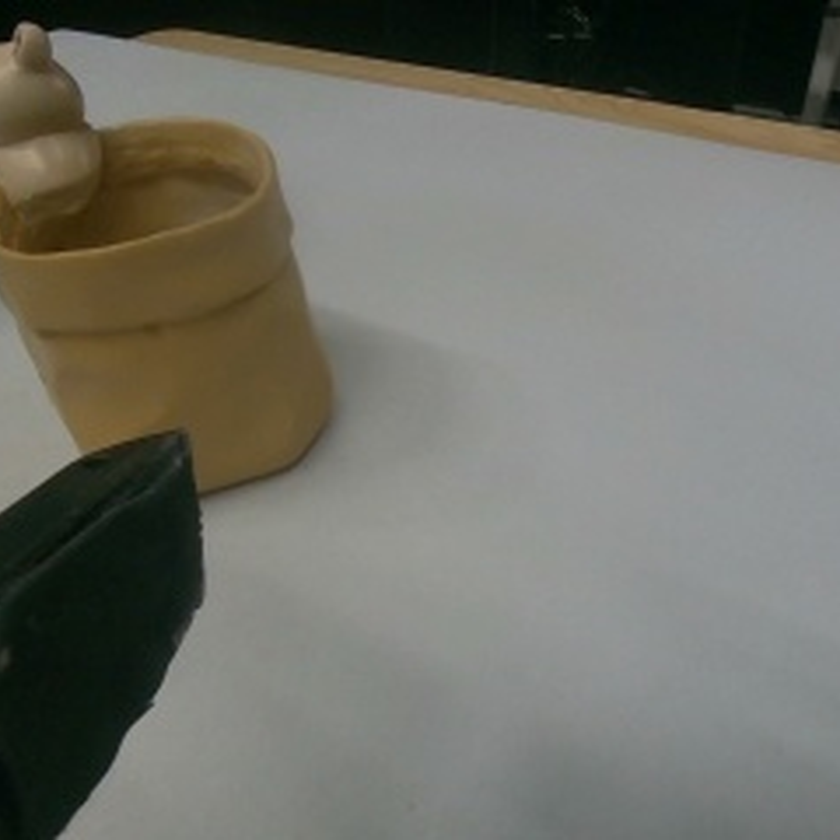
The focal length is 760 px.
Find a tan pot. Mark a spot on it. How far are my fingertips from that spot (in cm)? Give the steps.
Where the fingertips would meet: pixel (552, 464), depth: about 11.2 cm
Tan pot: pixel (152, 285), depth: about 15.9 cm
Ahead = object depth - fingertip depth = 15.9 - 11.2 = 4.7 cm
Right of the fingertips: about -8.0 cm
Down from the fingertips: about -3.5 cm
Distance = sqrt(ahead^2 + right^2 + down^2) = sqrt(4.7^2 + (-8.0)^2 + (-3.5)^2) = 9.9 cm
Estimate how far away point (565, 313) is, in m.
0.267
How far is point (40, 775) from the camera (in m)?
0.060
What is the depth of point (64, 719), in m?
0.063
